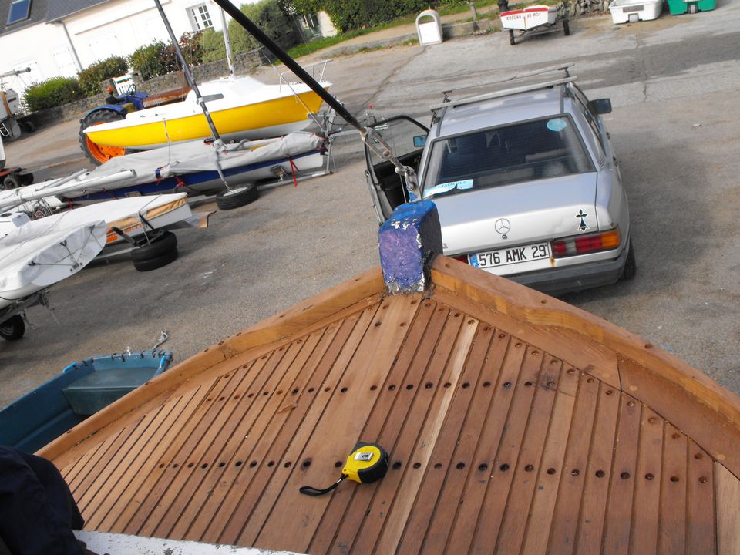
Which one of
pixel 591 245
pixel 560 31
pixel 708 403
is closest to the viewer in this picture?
pixel 708 403

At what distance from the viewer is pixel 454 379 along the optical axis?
361 cm

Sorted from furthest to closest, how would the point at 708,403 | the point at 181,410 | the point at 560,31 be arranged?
1. the point at 560,31
2. the point at 181,410
3. the point at 708,403

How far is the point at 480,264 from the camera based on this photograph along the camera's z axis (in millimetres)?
6184

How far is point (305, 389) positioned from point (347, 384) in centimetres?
27

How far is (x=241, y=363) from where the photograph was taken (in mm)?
4444

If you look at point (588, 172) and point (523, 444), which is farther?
point (588, 172)

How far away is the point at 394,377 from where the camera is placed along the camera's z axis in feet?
12.3

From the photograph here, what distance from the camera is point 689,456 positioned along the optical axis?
294 cm

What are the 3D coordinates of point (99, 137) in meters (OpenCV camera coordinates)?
(-6.92, -3.58, 17.75)

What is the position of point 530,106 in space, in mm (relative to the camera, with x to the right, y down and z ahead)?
(1720, -1827, 7384)

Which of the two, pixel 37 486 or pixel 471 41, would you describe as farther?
pixel 471 41

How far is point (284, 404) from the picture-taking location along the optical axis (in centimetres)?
390

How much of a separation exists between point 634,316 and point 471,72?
1466cm

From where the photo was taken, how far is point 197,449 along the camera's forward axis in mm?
3862

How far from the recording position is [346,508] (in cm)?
312

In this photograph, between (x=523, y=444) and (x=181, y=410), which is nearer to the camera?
(x=523, y=444)

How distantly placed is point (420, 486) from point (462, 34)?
23.8 metres

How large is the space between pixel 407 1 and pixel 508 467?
2905 centimetres

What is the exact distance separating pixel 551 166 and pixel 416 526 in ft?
15.2

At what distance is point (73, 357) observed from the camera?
29.1 ft

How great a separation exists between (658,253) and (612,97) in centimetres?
815

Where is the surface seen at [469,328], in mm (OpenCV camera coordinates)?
(552, 286, 3858)
